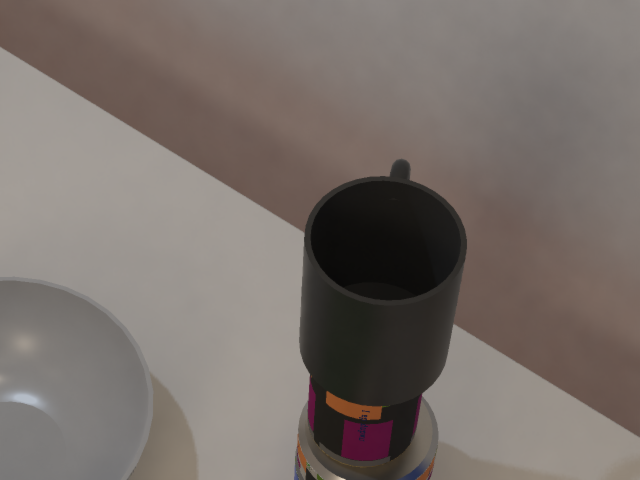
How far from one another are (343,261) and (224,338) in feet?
0.822

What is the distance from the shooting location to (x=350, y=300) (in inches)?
29.98

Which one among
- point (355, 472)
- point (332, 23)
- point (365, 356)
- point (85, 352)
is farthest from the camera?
point (332, 23)

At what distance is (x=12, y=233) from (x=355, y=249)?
369 millimetres

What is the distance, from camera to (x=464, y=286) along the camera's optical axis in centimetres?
124.9

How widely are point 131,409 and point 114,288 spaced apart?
0.127m

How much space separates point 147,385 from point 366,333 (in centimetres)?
24.5

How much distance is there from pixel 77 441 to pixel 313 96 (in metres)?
0.338

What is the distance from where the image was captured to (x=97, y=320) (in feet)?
3.351

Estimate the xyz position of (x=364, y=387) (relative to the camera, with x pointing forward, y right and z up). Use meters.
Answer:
(0.816, 0.023, -0.075)

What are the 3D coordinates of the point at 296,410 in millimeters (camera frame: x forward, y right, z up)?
(1050, -15, -112)

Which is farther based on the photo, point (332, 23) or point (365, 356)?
point (332, 23)

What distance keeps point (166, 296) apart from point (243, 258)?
6.2 centimetres

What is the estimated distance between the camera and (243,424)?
1.042 m

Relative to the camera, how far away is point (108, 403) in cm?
102.1

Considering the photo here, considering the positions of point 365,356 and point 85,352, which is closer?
point 365,356

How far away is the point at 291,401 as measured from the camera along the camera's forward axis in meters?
1.054

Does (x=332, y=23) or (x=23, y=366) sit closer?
(x=23, y=366)

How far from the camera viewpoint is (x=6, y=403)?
1.037 meters

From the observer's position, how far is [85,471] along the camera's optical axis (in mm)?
1005

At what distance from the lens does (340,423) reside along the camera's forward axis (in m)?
0.910

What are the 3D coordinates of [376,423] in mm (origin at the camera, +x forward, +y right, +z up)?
(903, 32, -104)

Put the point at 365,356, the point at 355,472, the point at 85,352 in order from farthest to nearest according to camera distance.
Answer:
the point at 85,352 > the point at 355,472 > the point at 365,356
